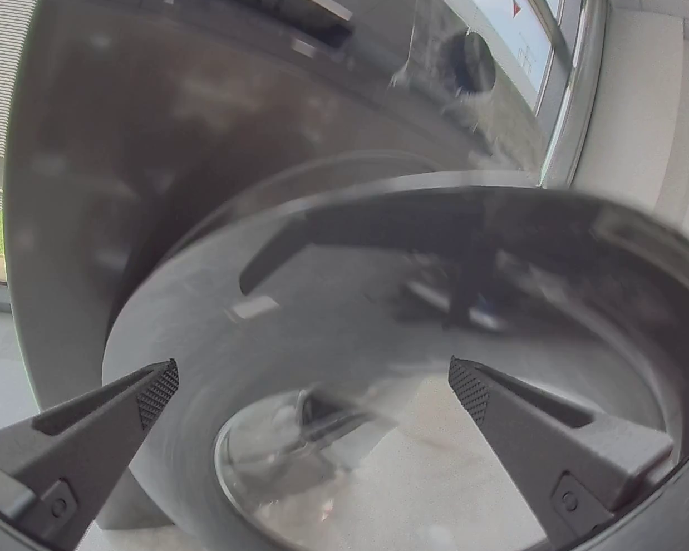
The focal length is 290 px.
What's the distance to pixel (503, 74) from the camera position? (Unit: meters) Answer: 0.25 meters.
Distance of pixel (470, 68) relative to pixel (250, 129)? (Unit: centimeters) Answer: 20 centimeters.
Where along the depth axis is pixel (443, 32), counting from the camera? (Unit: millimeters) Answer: 173 millimeters.
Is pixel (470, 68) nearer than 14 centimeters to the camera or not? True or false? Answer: False.
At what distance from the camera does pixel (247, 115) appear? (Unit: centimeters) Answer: 14 centimeters.
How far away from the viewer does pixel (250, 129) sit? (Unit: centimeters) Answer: 14 centimeters.
